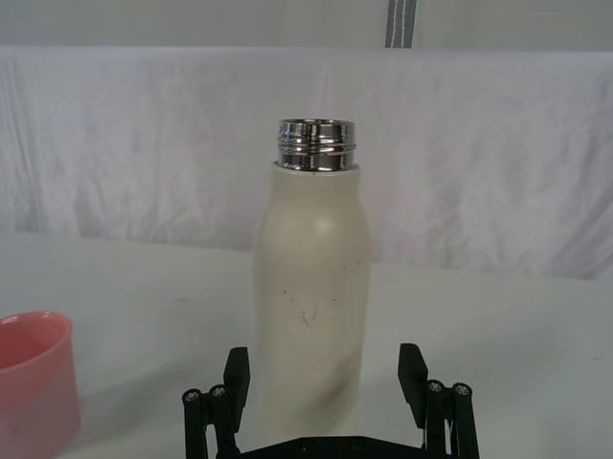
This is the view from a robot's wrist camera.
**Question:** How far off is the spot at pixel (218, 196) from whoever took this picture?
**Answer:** 25.4 inches.

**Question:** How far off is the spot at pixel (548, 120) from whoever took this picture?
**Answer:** 20.9 inches.

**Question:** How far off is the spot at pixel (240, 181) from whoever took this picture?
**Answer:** 24.8 inches.

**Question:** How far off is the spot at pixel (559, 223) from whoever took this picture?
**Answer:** 22.5 inches.

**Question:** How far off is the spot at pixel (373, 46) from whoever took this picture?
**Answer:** 29.5 inches.

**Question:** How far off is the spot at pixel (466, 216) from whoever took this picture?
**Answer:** 23.2 inches.

